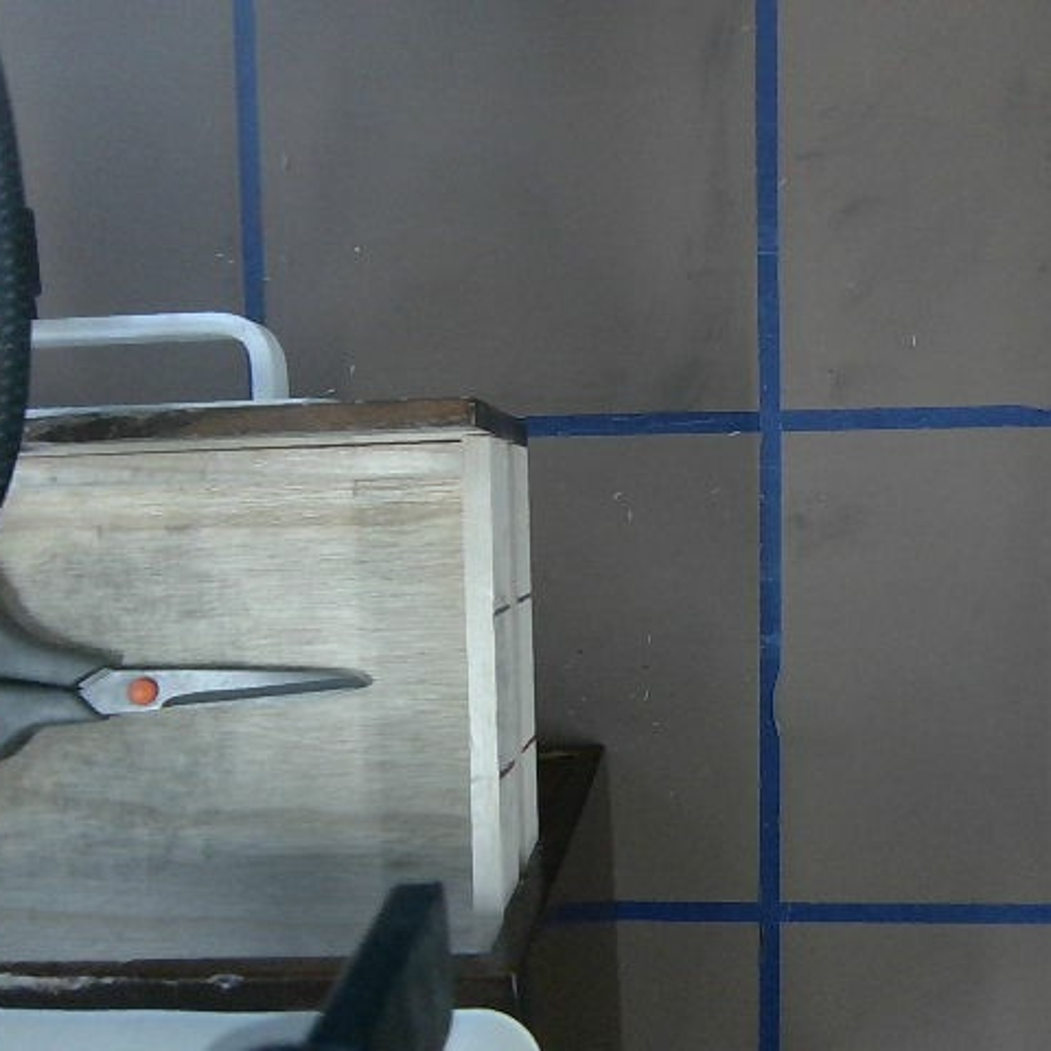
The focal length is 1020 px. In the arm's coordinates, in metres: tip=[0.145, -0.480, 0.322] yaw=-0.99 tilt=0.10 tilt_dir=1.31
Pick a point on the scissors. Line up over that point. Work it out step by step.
Scissors: at (29, 684)
Spot straight below the gripper: (751, 630)
Offset right in the image ≈ -0.262 m
Offset up in the image ≈ 0.000 m
Image right, in the arm's axes = (cos(yaw), sin(yaw)) = (cos(-0.99), sin(-0.99)) = (0.549, -0.836)
Image up, in the arm's axes = (-sin(yaw), cos(yaw)) = (0.836, 0.549)
Move = offset right · image right + offset up · image up = -0.262 · (0.549, -0.836) + 0.000 · (0.836, 0.549) = (-0.144, 0.219) m
Goal = tip + move = (0.145, -0.480) + (-0.144, 0.219) = (0.001, -0.261) m
Length of the move = √((-0.144)² + 0.219²) = 0.262 m
Lined up already (within 0.02 m)? 0.262 ≥ 0.02, so no
